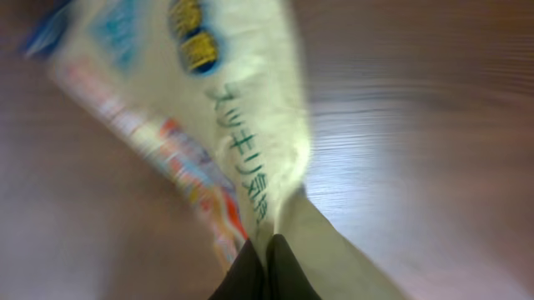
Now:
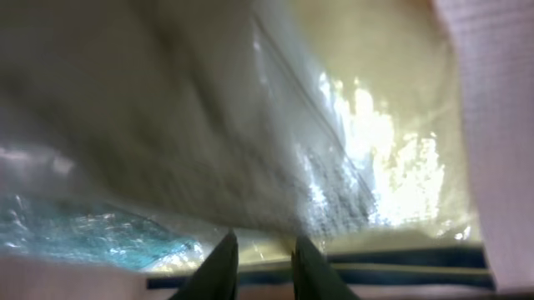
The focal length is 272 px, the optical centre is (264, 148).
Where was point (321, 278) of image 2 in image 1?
on the gripper
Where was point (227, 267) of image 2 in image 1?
on the gripper
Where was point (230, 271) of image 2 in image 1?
on the gripper
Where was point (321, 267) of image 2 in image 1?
on the gripper
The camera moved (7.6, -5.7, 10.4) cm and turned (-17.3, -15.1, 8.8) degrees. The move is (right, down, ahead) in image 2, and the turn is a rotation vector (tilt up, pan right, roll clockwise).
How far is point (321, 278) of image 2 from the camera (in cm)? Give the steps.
Same point in image 1: it moves with the camera, so can't triangulate
Estimated depth ≈ 6.3 cm
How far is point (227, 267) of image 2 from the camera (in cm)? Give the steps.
Same point in image 1: it moves with the camera, so can't triangulate
Estimated depth ≈ 7.2 cm
